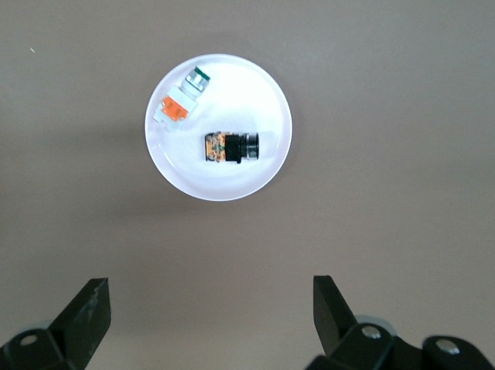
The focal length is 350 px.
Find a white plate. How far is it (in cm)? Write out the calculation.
Position in the image: (243, 101)
Edge pixels: (145, 127), (291, 127)
Span in pixels = 291 - 145 = 146 px
True span ~ 18.3 cm
Distance from the camera = focal length * true span / span in pixels = 350 * 18.3 / 146 = 43.9 cm
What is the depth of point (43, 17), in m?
0.426
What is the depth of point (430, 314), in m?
0.495
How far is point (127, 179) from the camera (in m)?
0.464
